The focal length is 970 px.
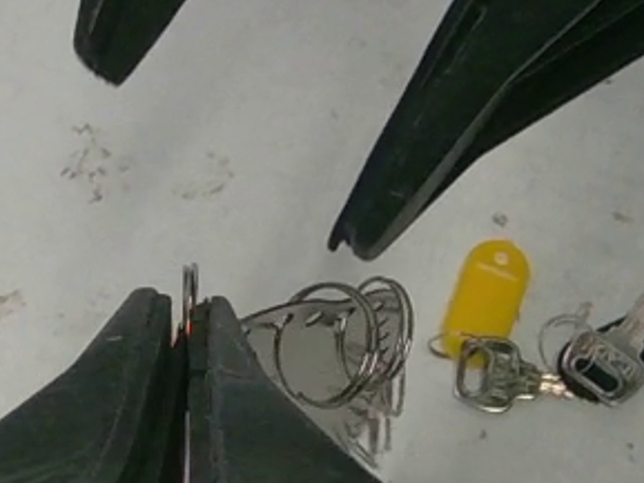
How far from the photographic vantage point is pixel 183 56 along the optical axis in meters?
0.402

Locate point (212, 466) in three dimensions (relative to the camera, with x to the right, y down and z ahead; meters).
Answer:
(-0.009, 0.019, 0.082)

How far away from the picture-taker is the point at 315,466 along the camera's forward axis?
0.083 meters

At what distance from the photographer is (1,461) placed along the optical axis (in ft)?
0.262

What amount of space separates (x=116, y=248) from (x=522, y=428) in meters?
0.158

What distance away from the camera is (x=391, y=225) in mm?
158

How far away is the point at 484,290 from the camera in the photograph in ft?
1.135

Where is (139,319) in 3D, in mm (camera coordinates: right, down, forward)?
(-25, 10, 128)

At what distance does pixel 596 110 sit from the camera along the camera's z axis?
0.383m

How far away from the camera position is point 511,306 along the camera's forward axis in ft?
1.128

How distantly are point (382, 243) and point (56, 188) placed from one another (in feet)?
0.793

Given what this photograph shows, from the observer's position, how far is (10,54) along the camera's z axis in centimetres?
40.7

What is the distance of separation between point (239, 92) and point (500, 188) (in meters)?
0.111

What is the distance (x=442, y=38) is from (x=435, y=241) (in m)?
0.217

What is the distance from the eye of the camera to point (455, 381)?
333 mm

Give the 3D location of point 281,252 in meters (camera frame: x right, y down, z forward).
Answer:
(-0.016, 0.004, 0.358)

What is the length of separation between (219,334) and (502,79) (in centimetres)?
5.6
